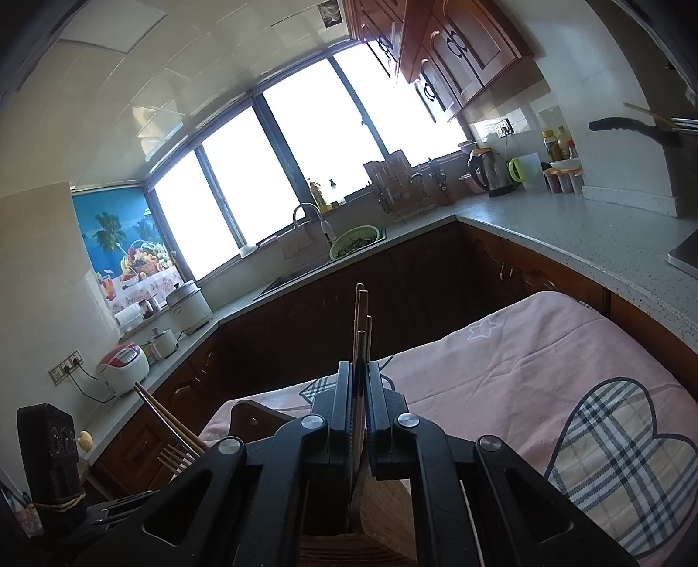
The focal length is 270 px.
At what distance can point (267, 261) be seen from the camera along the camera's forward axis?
5.968 ft

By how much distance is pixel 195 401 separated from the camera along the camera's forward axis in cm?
104.2

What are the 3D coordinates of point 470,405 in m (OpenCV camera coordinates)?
(0.137, 0.125, 0.276)

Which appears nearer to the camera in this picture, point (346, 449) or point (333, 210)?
point (346, 449)

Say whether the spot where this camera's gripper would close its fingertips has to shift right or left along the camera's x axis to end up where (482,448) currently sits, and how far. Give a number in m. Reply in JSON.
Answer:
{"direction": "right", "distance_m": 0.036}

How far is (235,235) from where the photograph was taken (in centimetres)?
189.6

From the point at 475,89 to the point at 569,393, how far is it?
1.134 m

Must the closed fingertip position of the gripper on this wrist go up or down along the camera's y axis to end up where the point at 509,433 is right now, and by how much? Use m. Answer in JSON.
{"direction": "down", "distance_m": 0.100}

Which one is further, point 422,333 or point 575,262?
point 422,333

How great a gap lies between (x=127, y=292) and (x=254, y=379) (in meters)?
1.092

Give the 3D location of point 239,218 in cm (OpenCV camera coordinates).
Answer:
(-88.5, -62.2, 187.1)

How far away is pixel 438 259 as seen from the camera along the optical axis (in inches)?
47.29

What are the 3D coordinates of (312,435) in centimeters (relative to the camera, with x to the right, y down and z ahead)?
(-1.3, 4.1, 7.2)

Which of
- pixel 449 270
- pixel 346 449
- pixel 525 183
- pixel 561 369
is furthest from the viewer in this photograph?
pixel 449 270

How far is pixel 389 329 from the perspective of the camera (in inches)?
52.95

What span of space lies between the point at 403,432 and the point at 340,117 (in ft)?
6.563

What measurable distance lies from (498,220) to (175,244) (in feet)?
7.647

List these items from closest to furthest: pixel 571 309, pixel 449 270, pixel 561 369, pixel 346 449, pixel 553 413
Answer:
pixel 346 449 → pixel 553 413 → pixel 561 369 → pixel 571 309 → pixel 449 270

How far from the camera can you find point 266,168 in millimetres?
1730

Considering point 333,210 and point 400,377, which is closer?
point 400,377

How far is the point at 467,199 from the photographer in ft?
4.393

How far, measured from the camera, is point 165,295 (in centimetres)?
170.9

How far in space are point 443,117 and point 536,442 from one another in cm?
167.7

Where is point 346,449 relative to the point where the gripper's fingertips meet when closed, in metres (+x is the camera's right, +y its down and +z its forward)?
(-0.004, 0.009, -0.057)

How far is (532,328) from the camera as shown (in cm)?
32.9

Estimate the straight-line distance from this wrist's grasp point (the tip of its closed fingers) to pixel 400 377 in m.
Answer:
0.283

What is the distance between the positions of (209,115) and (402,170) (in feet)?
5.095
